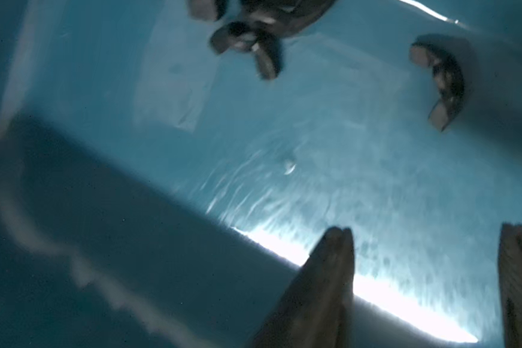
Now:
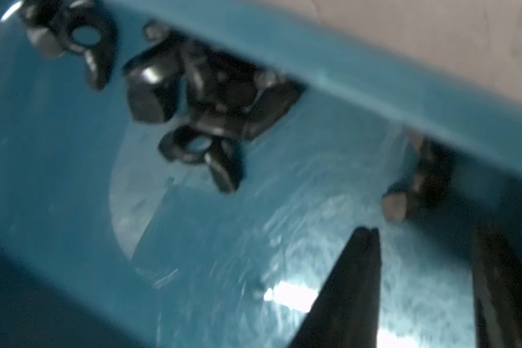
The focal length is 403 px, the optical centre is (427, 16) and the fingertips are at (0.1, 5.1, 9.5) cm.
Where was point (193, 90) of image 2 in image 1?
out of view
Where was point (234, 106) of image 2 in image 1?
[282, 4]
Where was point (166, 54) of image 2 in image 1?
out of view
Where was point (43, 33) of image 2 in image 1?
out of view
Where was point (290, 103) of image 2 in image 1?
[326, 7]
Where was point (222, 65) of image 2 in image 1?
out of view
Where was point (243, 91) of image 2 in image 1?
out of view
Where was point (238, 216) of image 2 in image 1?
[276, 100]
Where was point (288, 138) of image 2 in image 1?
[321, 40]
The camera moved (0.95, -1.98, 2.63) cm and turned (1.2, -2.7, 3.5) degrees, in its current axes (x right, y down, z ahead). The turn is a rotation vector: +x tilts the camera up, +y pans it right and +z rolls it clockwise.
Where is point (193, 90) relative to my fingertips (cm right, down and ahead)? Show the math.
Same point in image 1: out of view, so can't triangulate
Depth by eye: about 10.2 cm
Right of the camera: about -5.9 cm
Down from the camera: about 1.7 cm
From the fingertips = (right, down, depth) - fingertips = (-5.9, 1.7, 10.2) - (0.1, 5.1, 9.5) = (-6.0, -3.4, 0.7) cm
Between the fingers? no
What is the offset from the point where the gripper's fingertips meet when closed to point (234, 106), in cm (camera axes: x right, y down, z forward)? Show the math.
Same point in image 1: (282, 4)
Lens distortion: small
Corrected for the turn = (282, 4) rotated by (-1.2, 2.7, -3.5) degrees = (303, 21)
Parallax in y = 21 - 106 = -85 px
Pixels from centre = 21 - 16 = 5 px
Depth = (focal length * move down - pixels from centre * move ahead) / parallax = (403 * (-1.98) - 5 * 2.63) / (-85) = (-797.94 - 13.15) / (-85) = -811.09 / (-85) = 9.5 cm
Right of the camera = (x - centre x) * depth / focal length = (234 - 427) * 9.5 / 403 = -4.5 cm
Down from the camera = (y - centre y) * depth / focal length = (106 - 16) * 9.5 / 403 = 2.1 cm
From the fingertips = (right, down, depth) - fingertips = (-4.5, 2.1, 9.5) - (0.1, 5.1, 9.5) = (-4.6, -3.0, 0.0) cm
Between the fingers? no
